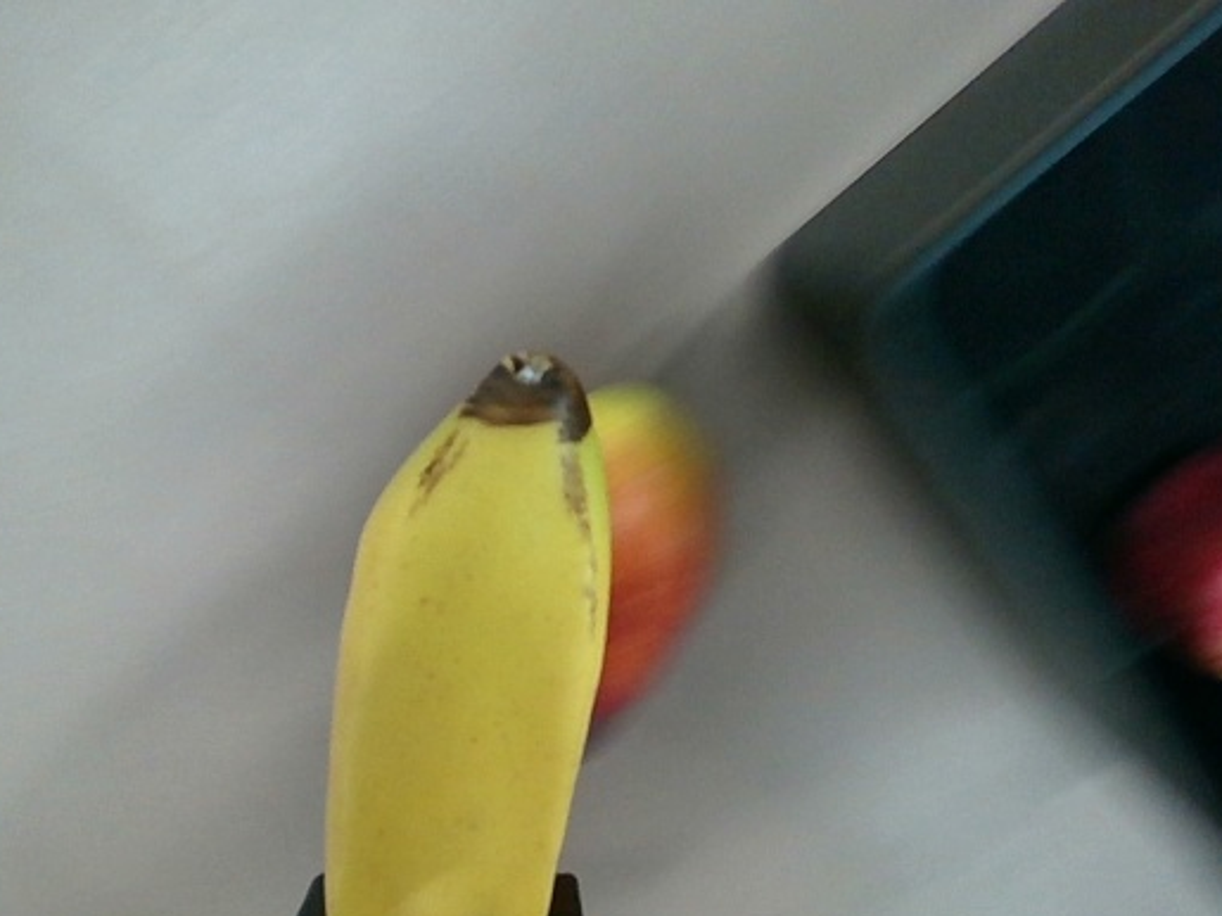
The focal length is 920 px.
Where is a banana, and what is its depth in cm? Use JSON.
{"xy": [473, 646], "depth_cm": 12.7}
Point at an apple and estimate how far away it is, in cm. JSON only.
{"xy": [656, 456], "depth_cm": 26.0}
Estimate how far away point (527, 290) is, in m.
0.278
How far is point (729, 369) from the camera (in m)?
0.294
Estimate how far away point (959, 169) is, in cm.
27.0
